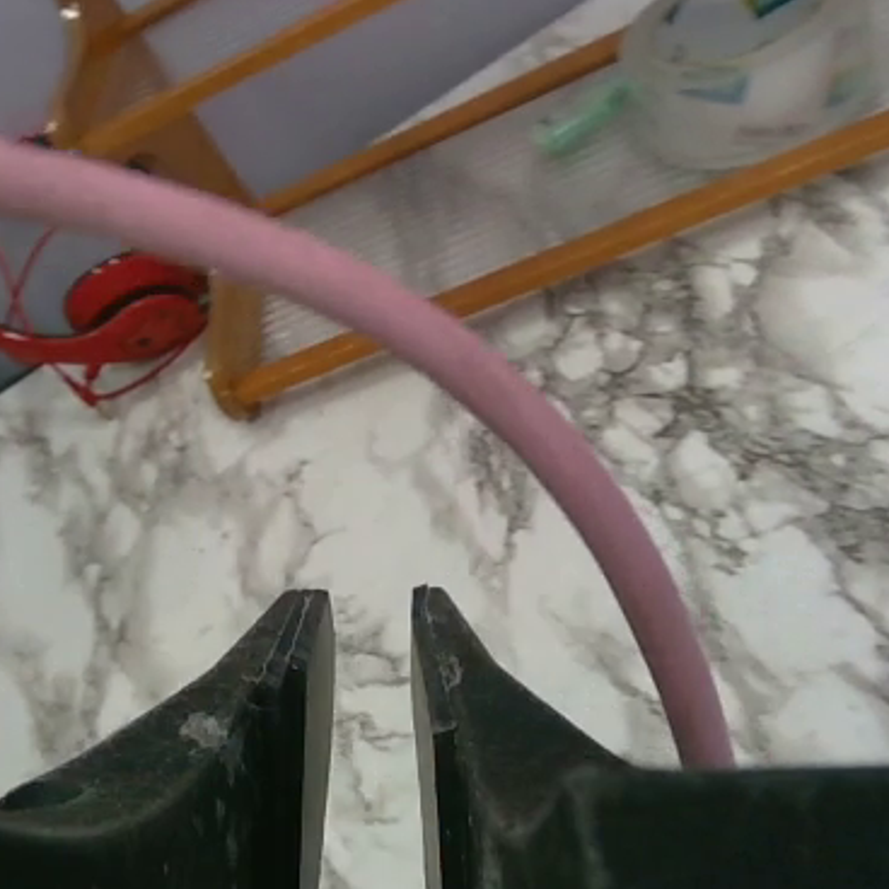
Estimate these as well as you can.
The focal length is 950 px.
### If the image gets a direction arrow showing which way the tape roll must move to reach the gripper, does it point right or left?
left

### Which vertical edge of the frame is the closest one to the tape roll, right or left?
right

